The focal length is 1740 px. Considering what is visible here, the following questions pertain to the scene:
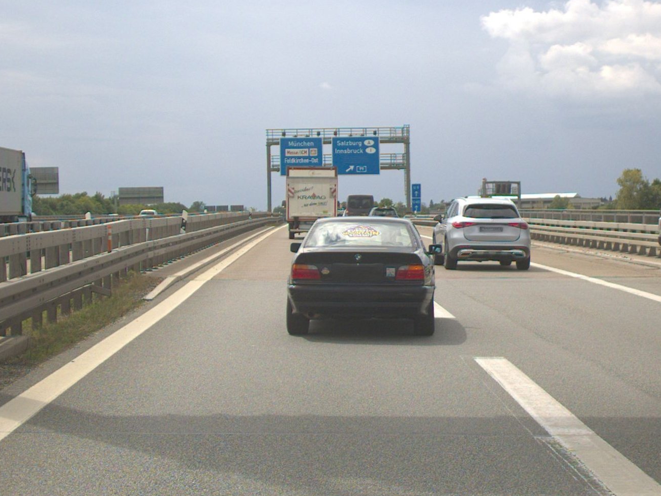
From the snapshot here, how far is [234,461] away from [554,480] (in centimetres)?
193

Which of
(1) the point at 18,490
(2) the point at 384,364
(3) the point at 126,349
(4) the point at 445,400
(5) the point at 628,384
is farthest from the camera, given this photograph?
(3) the point at 126,349

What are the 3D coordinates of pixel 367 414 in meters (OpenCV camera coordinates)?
(0.27, 1.20, 12.60)

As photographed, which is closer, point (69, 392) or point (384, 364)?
point (69, 392)

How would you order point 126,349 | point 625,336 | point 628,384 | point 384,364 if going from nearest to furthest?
point 628,384 < point 384,364 < point 126,349 < point 625,336

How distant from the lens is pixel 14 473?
9.90 metres

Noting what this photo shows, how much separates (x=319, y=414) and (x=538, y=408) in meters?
1.70

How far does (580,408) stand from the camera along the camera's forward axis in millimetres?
13156

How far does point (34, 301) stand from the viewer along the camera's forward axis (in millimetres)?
17098

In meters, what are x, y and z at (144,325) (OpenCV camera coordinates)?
(-2.27, 0.93, 21.31)

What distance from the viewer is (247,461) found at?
10.3m

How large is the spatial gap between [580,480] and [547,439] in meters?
1.76

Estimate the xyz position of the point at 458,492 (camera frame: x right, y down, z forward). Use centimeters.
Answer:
(69, 129, 930)

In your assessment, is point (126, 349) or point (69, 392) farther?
point (126, 349)

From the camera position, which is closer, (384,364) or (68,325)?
(384,364)

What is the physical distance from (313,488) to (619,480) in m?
1.72

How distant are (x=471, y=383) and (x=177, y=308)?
10.6m

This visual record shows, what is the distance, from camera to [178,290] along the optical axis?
29055 mm

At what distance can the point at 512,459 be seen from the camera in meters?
10.5

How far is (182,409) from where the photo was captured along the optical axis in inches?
502

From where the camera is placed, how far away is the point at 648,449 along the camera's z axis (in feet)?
35.8

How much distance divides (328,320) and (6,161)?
5452 cm

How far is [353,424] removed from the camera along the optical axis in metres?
12.2
